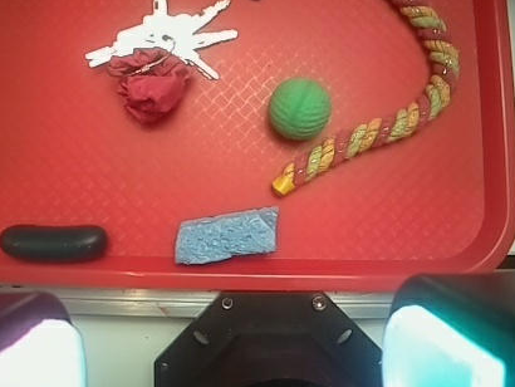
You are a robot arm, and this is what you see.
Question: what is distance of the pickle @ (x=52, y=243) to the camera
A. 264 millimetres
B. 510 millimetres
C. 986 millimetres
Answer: A

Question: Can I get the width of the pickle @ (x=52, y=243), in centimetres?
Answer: 2.3 centimetres.

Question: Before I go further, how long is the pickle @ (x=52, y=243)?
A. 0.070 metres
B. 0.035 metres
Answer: A

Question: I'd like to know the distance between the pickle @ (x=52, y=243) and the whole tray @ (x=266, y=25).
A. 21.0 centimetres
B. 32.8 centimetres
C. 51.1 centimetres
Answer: A

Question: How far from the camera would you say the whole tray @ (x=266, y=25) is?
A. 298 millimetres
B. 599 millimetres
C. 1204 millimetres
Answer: A

